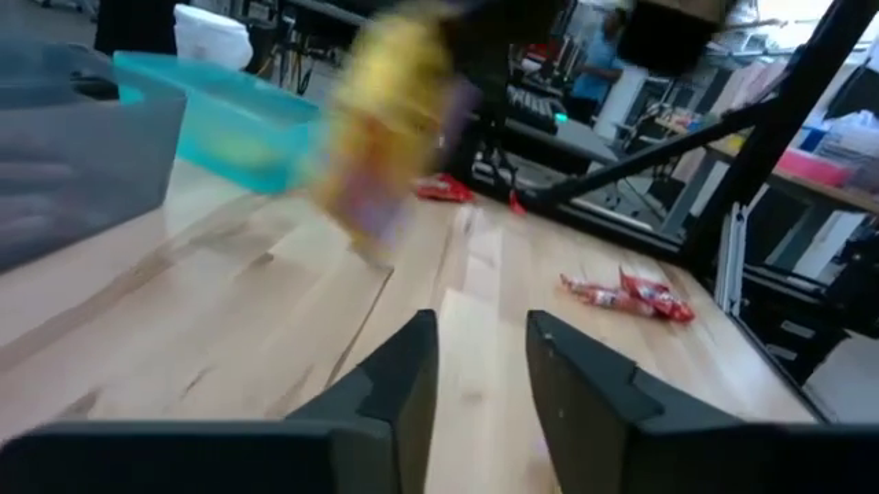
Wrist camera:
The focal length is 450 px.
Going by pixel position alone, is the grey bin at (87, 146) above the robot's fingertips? Yes.
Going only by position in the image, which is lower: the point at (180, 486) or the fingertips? The point at (180, 486).
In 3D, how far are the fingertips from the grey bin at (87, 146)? 252 mm.
